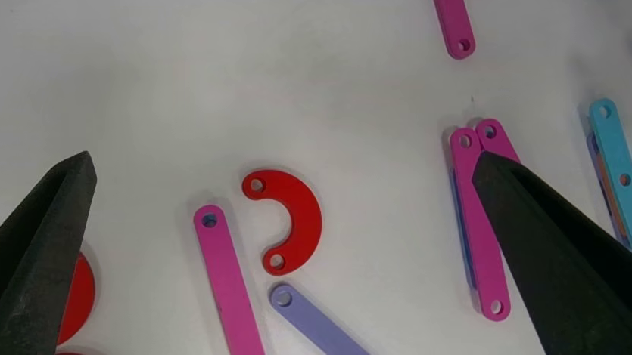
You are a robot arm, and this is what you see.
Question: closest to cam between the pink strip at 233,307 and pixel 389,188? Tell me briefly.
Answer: The pink strip at 233,307, I think.

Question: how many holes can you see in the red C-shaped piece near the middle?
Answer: two

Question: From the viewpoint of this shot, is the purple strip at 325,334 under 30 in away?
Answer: Yep.

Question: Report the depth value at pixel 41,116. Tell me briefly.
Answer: Looks like 11.4 in.

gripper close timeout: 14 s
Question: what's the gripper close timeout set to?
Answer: 14 s

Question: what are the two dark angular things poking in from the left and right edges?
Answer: the gripper's fingers

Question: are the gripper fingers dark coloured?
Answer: yes, they're black

